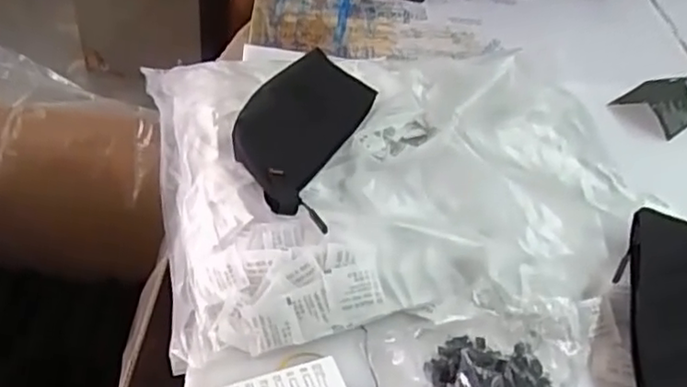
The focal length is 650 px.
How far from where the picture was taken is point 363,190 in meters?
0.565

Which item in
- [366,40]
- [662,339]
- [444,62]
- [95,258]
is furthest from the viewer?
[95,258]

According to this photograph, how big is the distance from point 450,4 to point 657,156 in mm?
399

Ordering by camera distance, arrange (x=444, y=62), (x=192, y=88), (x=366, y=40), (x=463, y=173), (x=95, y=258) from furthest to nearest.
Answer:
(x=95, y=258) → (x=366, y=40) → (x=444, y=62) → (x=192, y=88) → (x=463, y=173)

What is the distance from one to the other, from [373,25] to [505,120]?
12.45 inches

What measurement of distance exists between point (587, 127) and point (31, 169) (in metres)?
0.807

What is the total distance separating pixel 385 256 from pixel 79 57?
1.866 metres

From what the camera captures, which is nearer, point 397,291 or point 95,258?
point 397,291

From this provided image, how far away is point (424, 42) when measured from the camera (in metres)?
0.926

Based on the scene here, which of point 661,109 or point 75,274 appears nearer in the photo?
point 661,109

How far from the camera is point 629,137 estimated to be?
2.686ft

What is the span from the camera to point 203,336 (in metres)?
0.497

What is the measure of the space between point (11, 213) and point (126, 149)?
0.278 metres

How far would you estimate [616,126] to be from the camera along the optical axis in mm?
834

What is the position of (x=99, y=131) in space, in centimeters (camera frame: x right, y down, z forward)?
(-37.3, -9.5, 96.6)

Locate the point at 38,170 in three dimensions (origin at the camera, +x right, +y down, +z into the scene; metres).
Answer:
(-0.490, -0.038, 1.001)

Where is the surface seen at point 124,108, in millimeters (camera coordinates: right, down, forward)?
(-340, -133, 988)

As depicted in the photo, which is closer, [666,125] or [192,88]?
[192,88]

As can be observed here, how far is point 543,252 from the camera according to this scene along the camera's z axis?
21.90 inches

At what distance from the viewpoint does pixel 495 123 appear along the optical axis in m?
0.691

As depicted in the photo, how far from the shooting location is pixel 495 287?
1.794ft

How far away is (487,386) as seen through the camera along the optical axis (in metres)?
0.481

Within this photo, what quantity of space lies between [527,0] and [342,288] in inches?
29.27
